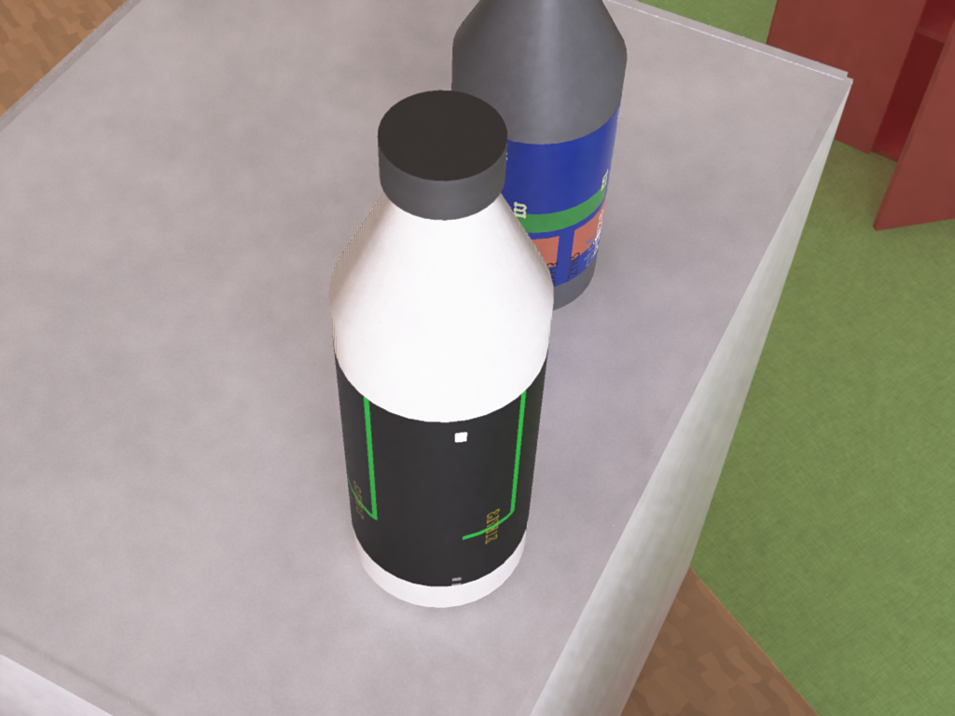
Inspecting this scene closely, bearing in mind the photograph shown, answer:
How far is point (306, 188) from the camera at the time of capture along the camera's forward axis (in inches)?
21.29

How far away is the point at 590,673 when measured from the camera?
21.72 inches

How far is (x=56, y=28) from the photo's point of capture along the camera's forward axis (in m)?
1.326

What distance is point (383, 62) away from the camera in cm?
58.9

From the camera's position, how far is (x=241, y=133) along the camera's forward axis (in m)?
0.559

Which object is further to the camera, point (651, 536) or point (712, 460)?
point (712, 460)

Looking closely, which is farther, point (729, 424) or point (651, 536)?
point (729, 424)

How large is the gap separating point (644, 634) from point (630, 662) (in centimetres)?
2.5

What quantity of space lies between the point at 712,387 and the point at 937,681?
152.3cm

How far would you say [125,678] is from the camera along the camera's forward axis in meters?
0.411

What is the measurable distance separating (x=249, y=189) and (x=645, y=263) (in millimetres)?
167

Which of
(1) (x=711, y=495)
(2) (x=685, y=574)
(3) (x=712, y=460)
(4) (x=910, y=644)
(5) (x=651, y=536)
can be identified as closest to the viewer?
(5) (x=651, y=536)

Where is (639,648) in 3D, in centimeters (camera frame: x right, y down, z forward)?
(10.0, 17.9, 80.0)

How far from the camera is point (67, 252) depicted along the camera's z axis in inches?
20.34

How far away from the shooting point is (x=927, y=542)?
2019mm

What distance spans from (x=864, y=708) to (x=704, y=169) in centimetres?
149.6

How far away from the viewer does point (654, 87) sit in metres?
0.584

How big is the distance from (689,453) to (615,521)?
133 mm

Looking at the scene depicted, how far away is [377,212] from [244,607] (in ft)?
0.553

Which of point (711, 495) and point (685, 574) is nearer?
point (711, 495)

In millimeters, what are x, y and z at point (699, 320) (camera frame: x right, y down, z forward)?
(87, -15, 505)

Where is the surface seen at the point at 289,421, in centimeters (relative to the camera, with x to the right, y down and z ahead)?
(-6.8, 2.3, 47.1)

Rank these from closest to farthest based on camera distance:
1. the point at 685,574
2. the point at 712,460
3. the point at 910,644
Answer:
the point at 712,460 < the point at 685,574 < the point at 910,644
